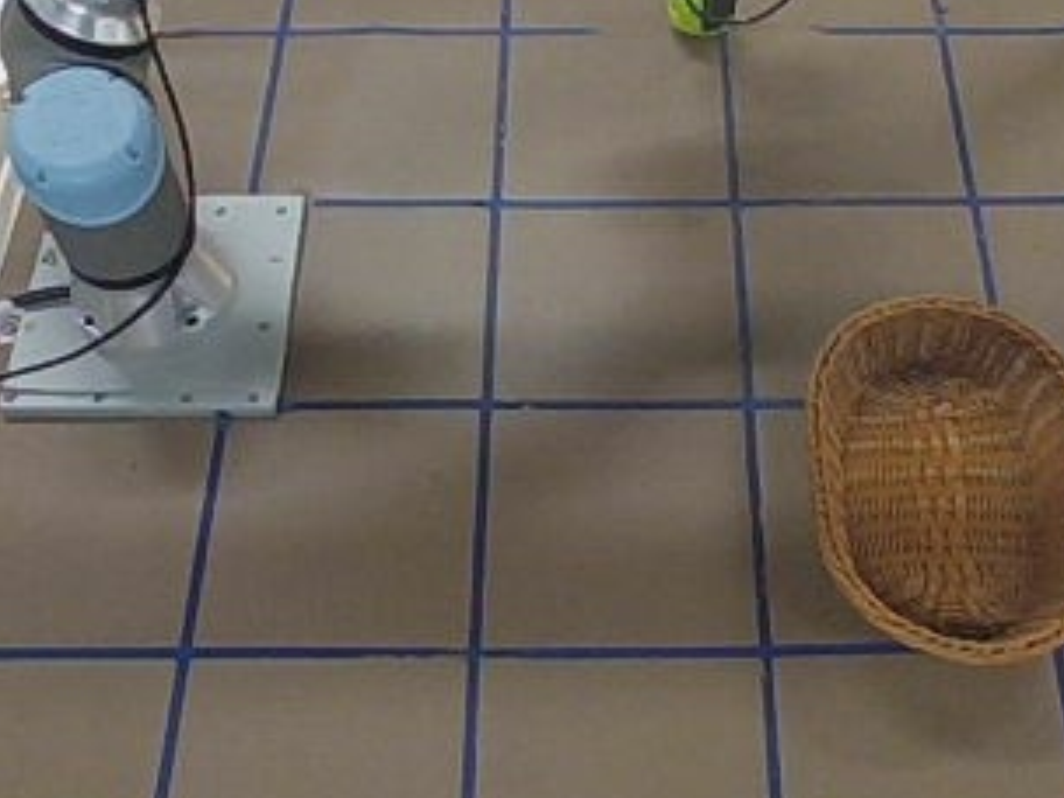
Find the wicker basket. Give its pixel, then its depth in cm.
(981, 533), 109.4 cm
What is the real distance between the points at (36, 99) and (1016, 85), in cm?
96.1
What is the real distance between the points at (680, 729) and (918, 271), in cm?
52.0
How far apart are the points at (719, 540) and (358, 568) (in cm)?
30.9
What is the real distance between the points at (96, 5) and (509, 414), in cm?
48.3
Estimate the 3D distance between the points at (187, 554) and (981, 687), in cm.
67.5
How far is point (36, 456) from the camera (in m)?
1.16
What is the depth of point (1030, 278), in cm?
124.8
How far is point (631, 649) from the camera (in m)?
1.06
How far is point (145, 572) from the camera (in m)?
1.10
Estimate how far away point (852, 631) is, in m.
1.06
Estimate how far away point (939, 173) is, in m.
1.31
